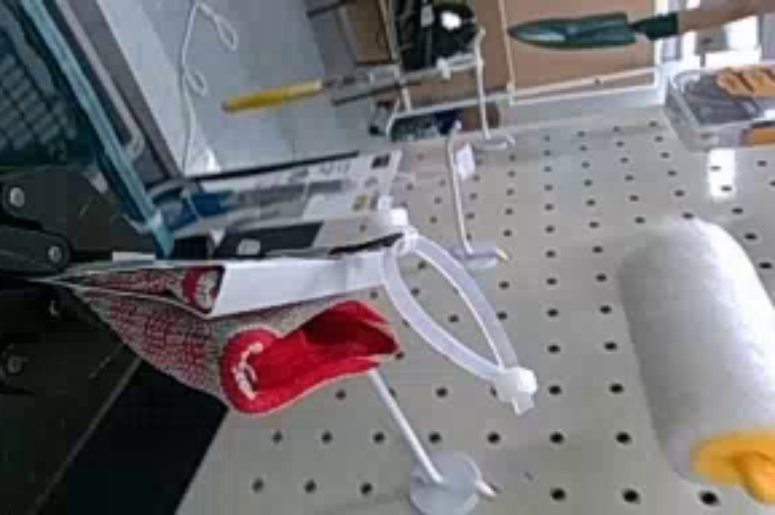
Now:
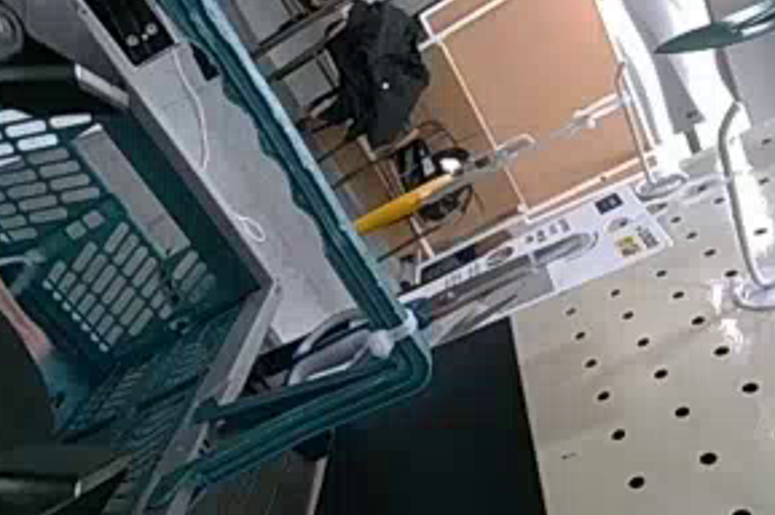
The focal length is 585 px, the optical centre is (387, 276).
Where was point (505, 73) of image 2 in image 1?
out of view
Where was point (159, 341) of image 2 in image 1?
[37, 159]
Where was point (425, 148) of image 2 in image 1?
out of view
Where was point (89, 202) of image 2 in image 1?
out of view
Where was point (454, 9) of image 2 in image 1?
out of view
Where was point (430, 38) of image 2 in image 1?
out of view
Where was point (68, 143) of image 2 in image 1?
out of view
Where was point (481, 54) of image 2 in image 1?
out of view
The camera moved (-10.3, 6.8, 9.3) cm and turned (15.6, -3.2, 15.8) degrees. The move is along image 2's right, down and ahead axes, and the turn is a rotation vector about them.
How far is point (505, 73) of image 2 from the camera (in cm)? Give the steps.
Match in image 1: out of view, so can't triangulate
Depth ≈ 341.2 cm
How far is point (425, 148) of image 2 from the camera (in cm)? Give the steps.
Match in image 1: out of view, so can't triangulate
Depth ≈ 322.3 cm
